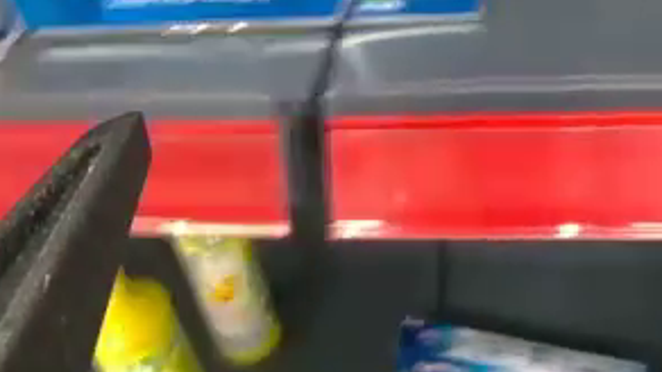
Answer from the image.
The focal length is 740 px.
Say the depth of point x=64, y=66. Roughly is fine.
From the viewpoint of this photo, point x=64, y=66 is 0.29 metres away.
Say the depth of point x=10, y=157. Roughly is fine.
From the viewpoint of this photo, point x=10, y=157 is 0.28 metres away.
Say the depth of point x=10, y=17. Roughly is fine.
From the viewpoint of this photo, point x=10, y=17 is 0.30 metres away.
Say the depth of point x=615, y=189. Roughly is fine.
From the viewpoint of this photo, point x=615, y=189 is 0.23 metres away.
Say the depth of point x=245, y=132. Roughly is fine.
From the viewpoint of this photo, point x=245, y=132 is 0.25 metres away.
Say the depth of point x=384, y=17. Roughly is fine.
From the viewpoint of this photo, point x=384, y=17 is 0.27 metres away.
